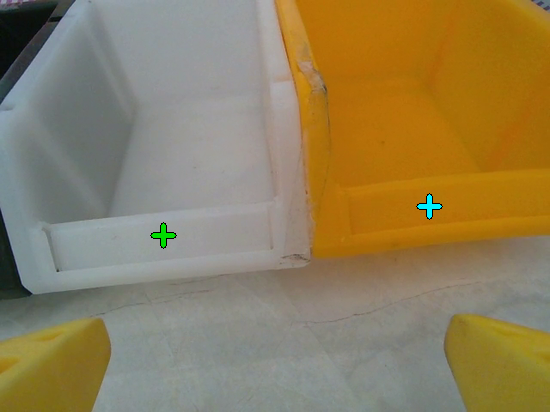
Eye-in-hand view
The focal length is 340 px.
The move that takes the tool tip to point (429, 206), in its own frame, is 62mm to the right, 13mm up and 53mm forward.
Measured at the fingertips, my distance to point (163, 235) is 68mm.
